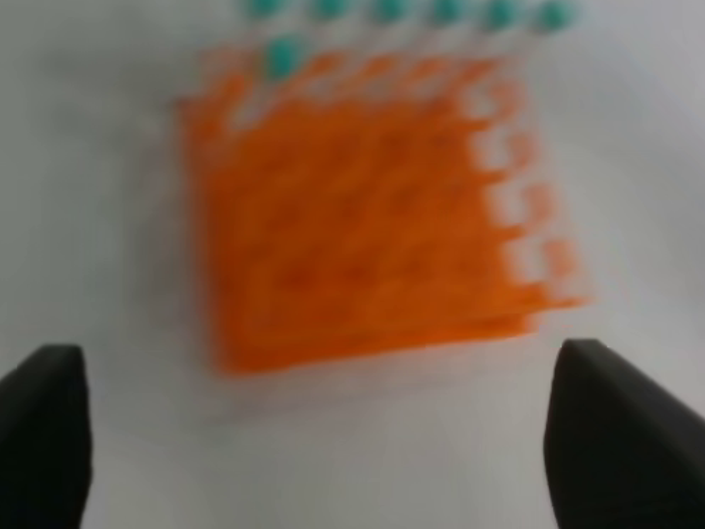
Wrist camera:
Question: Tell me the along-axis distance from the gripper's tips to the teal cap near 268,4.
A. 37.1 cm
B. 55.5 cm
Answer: A. 37.1 cm

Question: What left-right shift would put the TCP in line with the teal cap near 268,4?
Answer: 1.7 cm to the left

